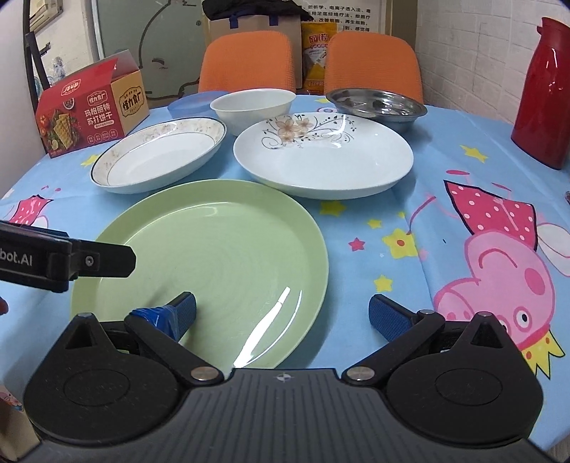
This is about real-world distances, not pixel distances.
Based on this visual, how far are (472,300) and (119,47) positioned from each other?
76.78 inches

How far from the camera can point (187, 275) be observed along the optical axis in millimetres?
176

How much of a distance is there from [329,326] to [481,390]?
0.362 ft

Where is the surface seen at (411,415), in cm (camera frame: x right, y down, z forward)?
(2.5, 3.6, 3.9)

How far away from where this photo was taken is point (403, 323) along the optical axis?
9.7 cm

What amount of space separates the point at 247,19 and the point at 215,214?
3.799 ft

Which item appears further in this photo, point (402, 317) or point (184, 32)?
point (184, 32)

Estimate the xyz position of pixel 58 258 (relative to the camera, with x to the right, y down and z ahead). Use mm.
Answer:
(-98, 11, 83)

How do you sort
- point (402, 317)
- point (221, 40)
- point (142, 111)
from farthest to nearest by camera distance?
point (221, 40), point (142, 111), point (402, 317)

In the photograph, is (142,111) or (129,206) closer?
(129,206)

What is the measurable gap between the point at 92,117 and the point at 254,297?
0.470 meters

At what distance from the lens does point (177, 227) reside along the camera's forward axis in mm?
213

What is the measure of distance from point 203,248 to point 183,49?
5.053ft

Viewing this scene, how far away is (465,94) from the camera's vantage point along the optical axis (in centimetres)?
68.7

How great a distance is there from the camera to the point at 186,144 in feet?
1.072

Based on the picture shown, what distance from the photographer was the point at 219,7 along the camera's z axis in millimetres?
863

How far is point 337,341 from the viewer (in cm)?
14.0

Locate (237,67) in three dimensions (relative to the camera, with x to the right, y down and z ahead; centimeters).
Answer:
(-16.9, -58.7, 81.5)

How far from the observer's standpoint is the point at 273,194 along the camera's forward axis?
21.1 centimetres

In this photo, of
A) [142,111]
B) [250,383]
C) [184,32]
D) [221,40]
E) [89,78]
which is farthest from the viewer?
[184,32]

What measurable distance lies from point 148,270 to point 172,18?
1.599 metres

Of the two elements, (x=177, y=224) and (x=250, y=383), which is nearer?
(x=250, y=383)

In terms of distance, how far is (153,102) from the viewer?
1404mm
